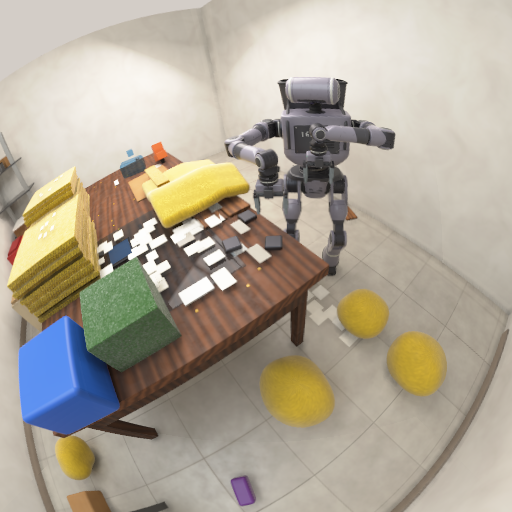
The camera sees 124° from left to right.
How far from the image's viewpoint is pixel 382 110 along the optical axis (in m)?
1.494

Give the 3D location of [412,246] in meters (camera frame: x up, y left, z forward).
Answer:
(0.089, -1.470, 1.897)

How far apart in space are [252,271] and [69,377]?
2.421 feet

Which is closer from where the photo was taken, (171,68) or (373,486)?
(373,486)

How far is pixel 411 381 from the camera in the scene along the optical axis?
0.957m

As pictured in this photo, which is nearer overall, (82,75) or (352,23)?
(352,23)

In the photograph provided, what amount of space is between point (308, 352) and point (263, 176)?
1.144 m

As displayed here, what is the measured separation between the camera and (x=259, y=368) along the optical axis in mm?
1384

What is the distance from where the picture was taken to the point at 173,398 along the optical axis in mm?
1280

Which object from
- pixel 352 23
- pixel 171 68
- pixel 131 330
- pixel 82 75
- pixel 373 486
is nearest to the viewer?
pixel 131 330

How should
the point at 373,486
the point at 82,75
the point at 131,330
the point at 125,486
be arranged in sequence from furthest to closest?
the point at 82,75 > the point at 125,486 > the point at 373,486 > the point at 131,330

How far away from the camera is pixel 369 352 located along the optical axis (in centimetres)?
133.6

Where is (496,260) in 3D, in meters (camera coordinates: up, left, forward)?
(-0.036, -1.906, 1.190)

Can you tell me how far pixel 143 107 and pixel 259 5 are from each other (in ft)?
7.131

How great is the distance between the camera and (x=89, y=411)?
481 millimetres

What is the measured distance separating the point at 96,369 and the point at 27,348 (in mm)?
290

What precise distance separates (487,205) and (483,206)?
0.121 ft

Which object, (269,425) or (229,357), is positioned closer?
(269,425)

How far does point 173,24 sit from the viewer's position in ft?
7.094

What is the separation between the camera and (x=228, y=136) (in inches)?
150.35

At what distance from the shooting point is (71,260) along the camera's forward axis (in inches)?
33.50

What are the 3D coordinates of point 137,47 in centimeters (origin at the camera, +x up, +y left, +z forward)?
(295.9, 168.1, 213.8)

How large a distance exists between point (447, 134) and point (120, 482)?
10.606 feet
